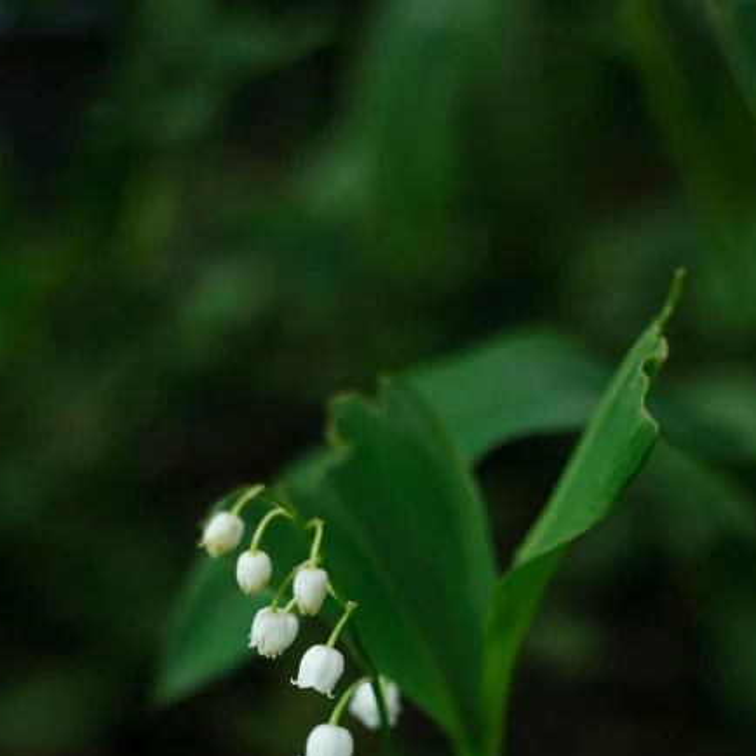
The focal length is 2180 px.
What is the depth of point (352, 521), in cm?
33.1
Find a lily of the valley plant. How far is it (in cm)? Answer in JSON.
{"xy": [411, 638], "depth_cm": 33.1}
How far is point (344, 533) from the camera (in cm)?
33.1
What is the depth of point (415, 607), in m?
0.329
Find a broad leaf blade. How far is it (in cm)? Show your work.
Position in the image: (577, 499)
Opposite edges: (486, 708), (678, 276)
Apparent size = sqrt((678 - 486)^2 + (708 - 276)^2) = 473 px
Actual size: about 6.6 cm
Distance = focal length * actual size / apparent size = 2180 * 6.6 / 473 = 30.4 cm
